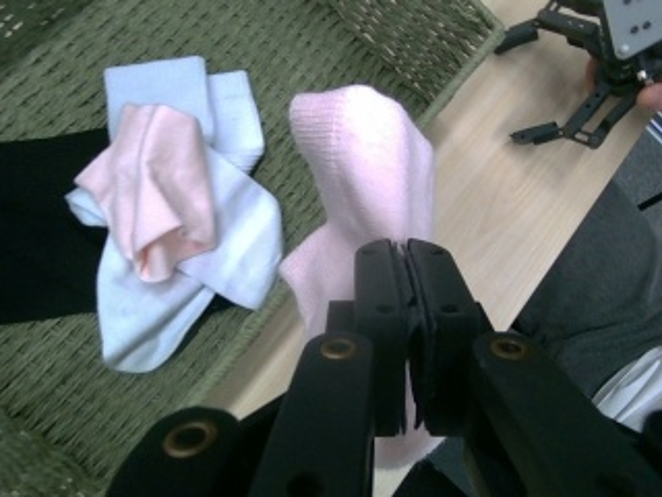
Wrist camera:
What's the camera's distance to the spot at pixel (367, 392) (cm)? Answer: 6.1cm or so.
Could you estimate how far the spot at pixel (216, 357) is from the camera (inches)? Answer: About 12.7in.
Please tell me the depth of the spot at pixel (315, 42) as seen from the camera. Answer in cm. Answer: About 36.6cm.
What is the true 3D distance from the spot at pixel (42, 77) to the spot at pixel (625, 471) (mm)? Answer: Best guess: 386mm.
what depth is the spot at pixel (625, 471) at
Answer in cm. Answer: That's 4.7cm.
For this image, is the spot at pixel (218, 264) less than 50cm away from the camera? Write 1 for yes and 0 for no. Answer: 1
